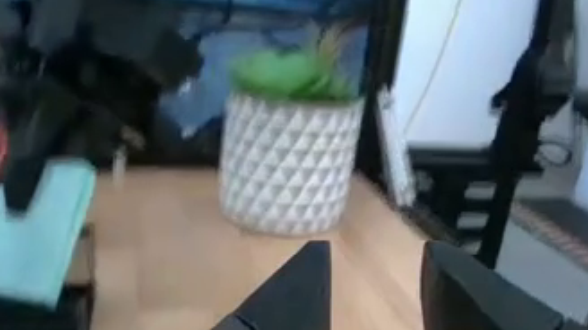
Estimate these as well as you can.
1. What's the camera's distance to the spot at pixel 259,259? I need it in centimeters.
Roughly 50.3 cm from the viewpoint.
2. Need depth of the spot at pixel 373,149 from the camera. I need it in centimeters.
Roughly 73.5 cm from the viewpoint.
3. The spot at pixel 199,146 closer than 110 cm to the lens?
Yes.
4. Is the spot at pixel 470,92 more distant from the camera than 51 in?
Yes.
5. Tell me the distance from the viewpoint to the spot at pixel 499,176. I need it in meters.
Around 0.817 m.
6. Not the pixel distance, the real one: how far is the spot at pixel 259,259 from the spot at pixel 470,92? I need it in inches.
roughly 95.4 in
